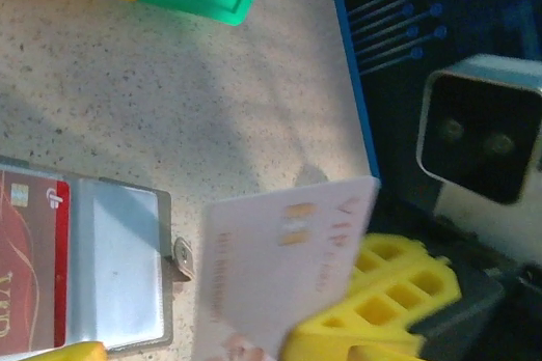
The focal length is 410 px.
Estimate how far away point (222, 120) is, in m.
0.36
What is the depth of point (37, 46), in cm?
22.9
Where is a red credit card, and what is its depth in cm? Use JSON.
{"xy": [8, 278], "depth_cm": 18.7}
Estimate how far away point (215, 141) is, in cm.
34.6
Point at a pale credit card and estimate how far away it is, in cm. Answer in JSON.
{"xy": [280, 249], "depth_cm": 10.3}
